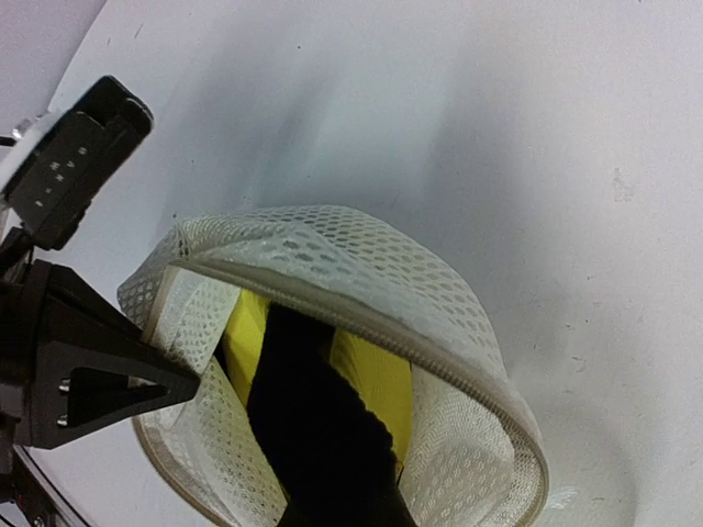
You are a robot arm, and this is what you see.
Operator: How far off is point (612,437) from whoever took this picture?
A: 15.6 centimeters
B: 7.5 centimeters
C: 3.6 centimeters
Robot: A
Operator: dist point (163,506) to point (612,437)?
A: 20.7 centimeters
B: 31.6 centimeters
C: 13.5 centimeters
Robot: B
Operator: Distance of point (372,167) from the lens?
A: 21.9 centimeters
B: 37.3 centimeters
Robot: A
